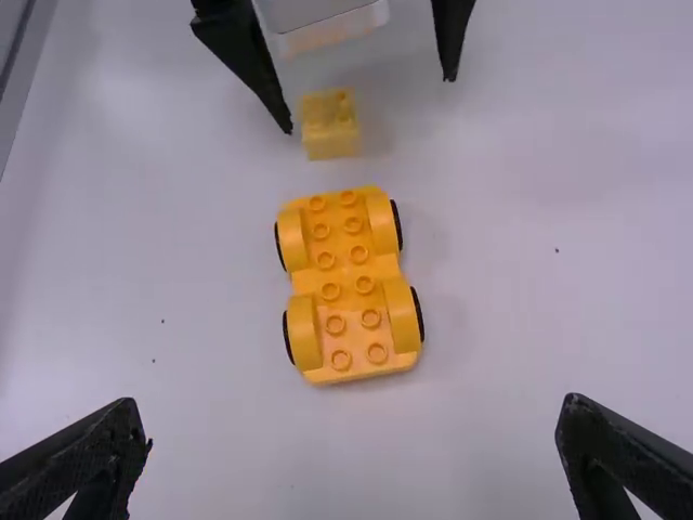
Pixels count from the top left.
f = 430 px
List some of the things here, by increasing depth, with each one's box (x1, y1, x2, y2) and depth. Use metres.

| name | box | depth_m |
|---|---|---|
| orange toy car base | [275, 186, 423, 384] | 0.191 |
| yellow toy block | [301, 90, 361, 160] | 0.237 |

